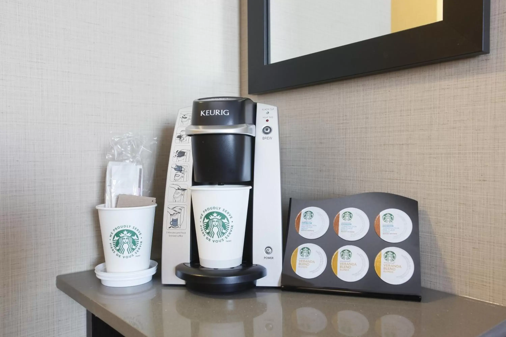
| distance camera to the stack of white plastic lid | 87.4 cm |
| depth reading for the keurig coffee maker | 82.2 cm |
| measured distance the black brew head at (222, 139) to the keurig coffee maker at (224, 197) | 8.1 cm |
